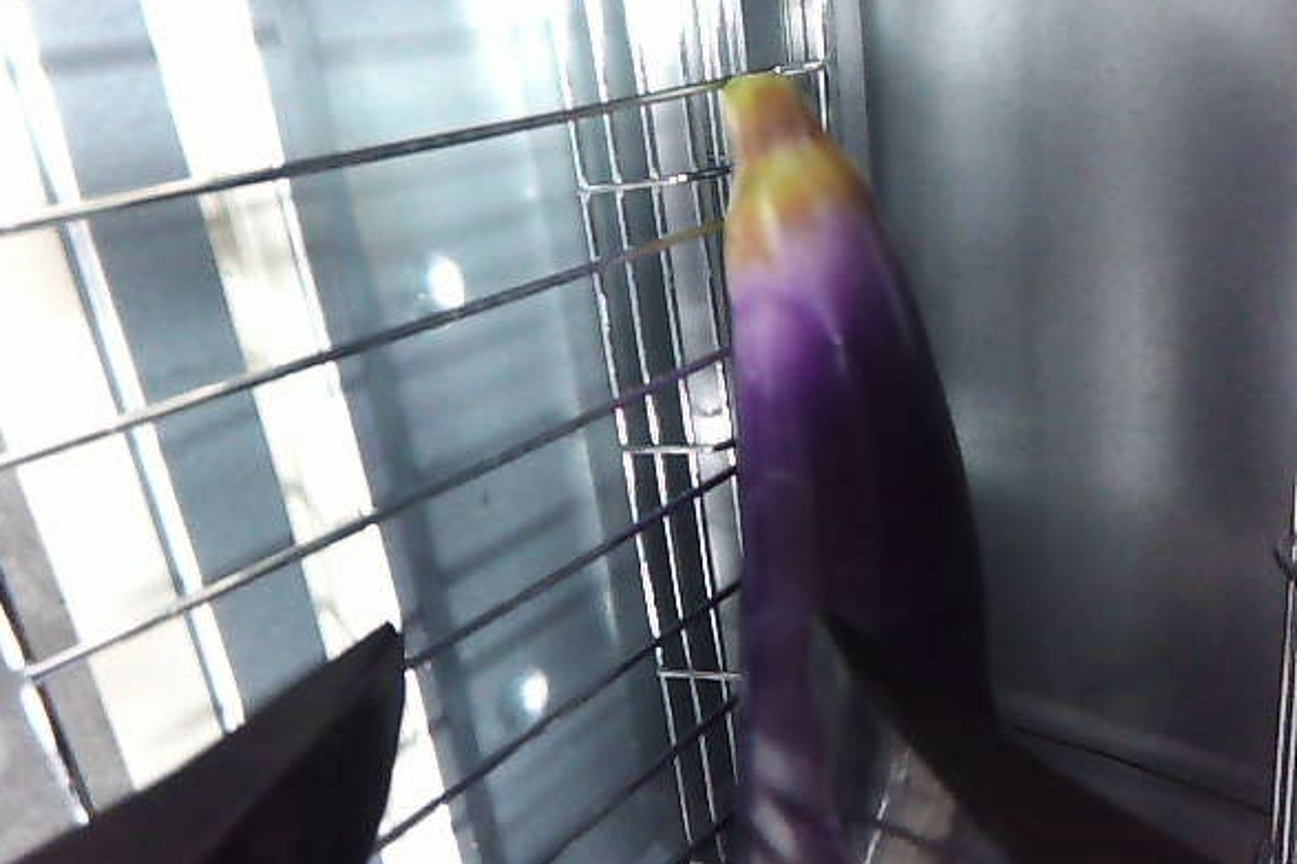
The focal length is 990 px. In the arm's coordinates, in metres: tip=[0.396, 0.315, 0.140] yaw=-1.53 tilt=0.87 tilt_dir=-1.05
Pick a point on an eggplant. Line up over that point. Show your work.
Eggplant: pixel (847, 549)
Where the gripper would land: (214, 554)
Gap right in the image ≈ 0.017 m
Gap up in the image ≈ 0.014 m
Image right, in the arm's axes = (cos(yaw), sin(yaw)) = (cos(-1.53), sin(-1.53)) = (0.041, -0.999)
Image up, in the arm's axes = (-sin(yaw), cos(yaw)) = (0.999, 0.041)
Move = gap right × image right + gap up × image up = 0.017 × (0.041, -0.999) + 0.014 × (0.999, 0.041) = (0.015, -0.016) m
New position = tip + move = (0.396, 0.315) + (0.015, -0.016) = (0.411, 0.299) m
Distance to move = √(0.015² + (-0.016)²) = 0.022 m
Lined up to begin with (within 0.02 m)? 0.022 ≥ 0.02, so no
